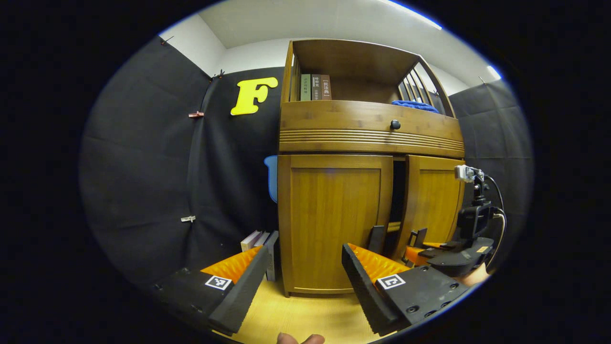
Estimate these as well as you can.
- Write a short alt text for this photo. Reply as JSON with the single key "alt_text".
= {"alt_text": "Fisheye view of a wooden cabinet with a partly open door, with black and orange gripper fingers in front and dark curtains around it."}
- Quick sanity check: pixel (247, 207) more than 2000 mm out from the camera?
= no
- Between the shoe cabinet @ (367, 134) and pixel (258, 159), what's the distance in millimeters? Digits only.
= 606
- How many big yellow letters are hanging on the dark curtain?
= There is one big yellow letter on the curtain.
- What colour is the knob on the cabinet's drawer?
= Black
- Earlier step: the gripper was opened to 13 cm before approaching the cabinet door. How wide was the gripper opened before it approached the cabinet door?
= The gripper was opened to 13 cm.
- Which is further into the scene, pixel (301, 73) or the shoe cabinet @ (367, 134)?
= pixel (301, 73)
